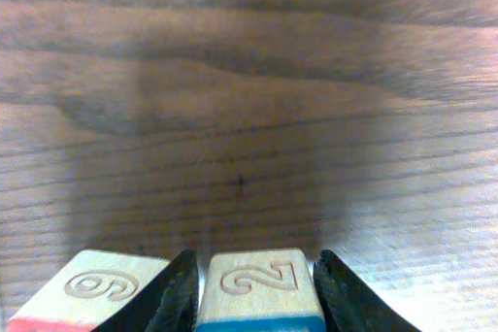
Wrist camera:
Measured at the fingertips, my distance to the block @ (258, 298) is 2.2 cm.
